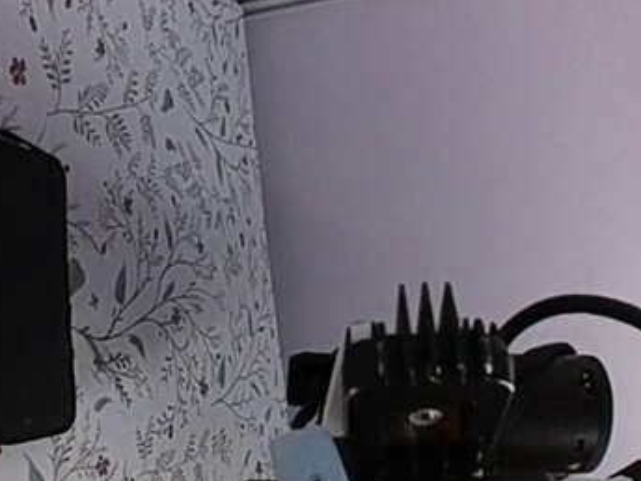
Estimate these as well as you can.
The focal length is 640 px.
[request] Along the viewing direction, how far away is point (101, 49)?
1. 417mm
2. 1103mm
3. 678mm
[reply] 1
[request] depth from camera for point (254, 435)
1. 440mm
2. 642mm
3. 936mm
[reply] 2
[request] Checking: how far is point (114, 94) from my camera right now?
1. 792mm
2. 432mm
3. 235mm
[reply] 2
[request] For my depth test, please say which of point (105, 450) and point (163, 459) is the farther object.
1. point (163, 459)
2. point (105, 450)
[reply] 1
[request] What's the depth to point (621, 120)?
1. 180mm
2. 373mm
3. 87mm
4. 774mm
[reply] 4
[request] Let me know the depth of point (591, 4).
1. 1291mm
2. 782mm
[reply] 2
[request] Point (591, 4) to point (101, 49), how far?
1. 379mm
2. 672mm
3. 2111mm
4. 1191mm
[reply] 2
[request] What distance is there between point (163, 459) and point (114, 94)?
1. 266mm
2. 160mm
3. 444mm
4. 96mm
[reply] 1
